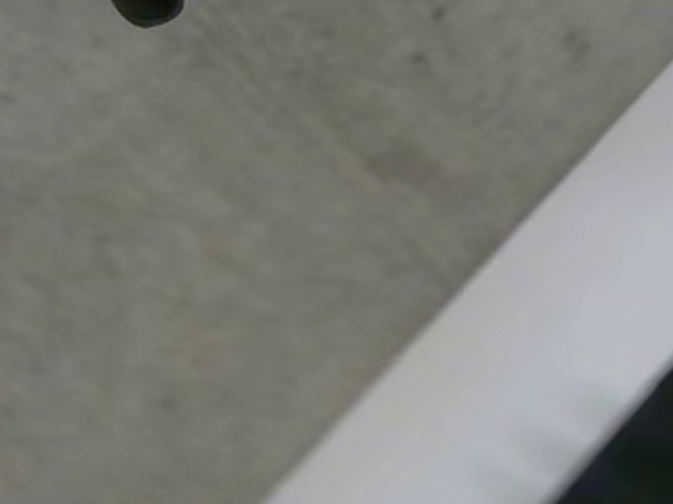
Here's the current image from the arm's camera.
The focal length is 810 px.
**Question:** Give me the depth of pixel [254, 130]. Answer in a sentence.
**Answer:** Pixel [254, 130] sits 595 mm from the camera.

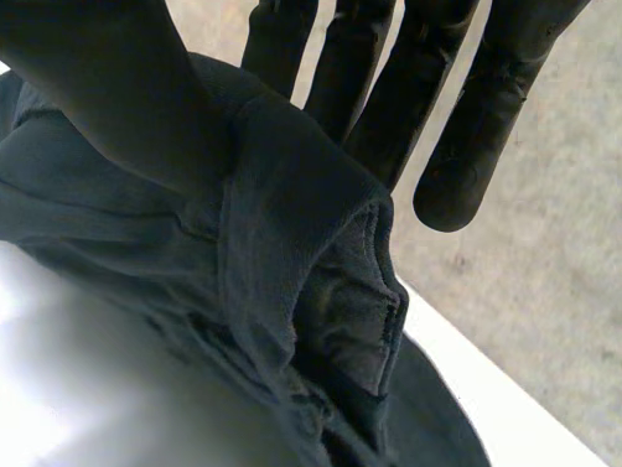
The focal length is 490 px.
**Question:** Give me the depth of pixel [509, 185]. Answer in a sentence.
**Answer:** Pixel [509, 185] sits 635 mm from the camera.

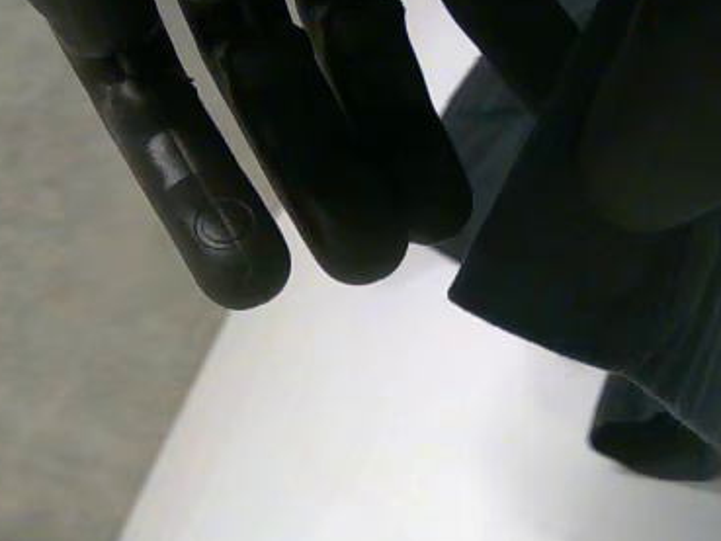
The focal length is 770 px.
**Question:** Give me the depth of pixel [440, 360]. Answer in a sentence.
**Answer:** Pixel [440, 360] sits 497 mm from the camera.

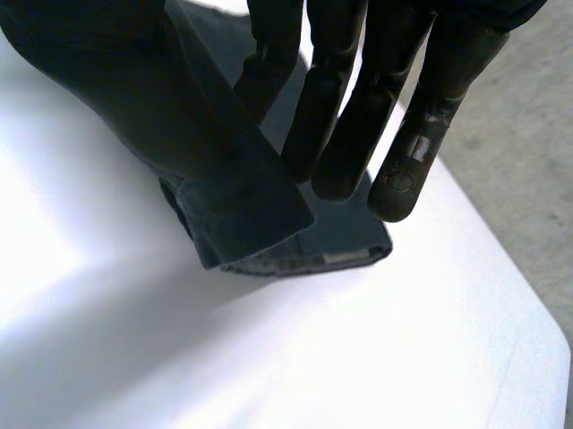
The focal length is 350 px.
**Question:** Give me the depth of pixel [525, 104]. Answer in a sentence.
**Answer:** Pixel [525, 104] sits 655 mm from the camera.

